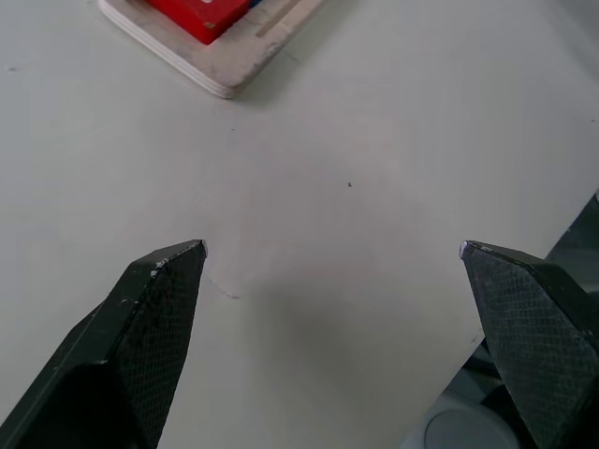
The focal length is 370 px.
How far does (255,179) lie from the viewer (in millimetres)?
144

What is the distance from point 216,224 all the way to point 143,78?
2.55 inches

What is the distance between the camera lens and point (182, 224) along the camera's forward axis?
0.426 feet

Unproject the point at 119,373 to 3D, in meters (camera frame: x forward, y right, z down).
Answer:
(0.057, -0.028, 0.023)

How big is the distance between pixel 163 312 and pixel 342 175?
4.14 inches

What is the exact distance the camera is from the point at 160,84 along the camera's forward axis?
141 millimetres

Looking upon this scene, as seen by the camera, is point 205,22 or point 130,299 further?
point 205,22

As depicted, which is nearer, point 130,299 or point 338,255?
point 130,299

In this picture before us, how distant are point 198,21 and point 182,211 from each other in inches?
2.94

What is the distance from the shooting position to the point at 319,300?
0.440 ft

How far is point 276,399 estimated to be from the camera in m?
0.110

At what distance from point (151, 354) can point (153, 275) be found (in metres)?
0.014

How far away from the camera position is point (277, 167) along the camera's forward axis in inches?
5.84

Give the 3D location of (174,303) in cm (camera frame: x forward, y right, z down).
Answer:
(7.7, -2.6, 1.6)

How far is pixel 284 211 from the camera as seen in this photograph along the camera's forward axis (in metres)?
0.143

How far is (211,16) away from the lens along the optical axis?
142mm

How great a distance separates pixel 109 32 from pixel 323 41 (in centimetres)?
9.2

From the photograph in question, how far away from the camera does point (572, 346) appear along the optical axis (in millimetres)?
61

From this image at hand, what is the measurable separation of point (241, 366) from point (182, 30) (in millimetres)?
128

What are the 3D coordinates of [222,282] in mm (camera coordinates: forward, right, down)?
(127, -26, 20)
